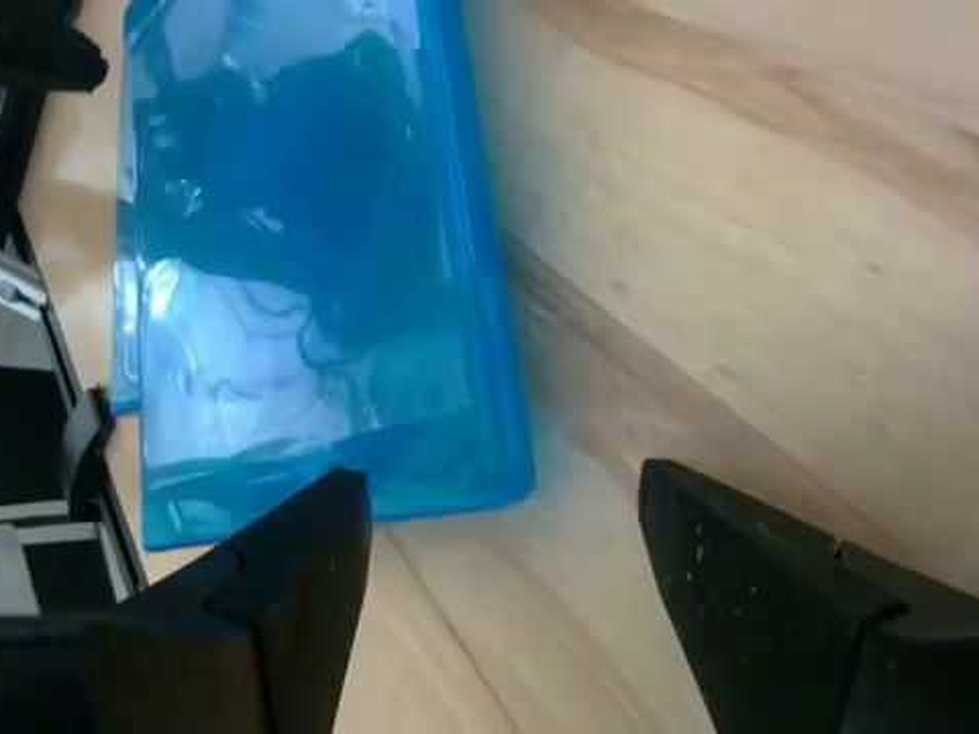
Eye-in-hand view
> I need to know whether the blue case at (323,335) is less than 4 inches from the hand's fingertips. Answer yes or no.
Yes.
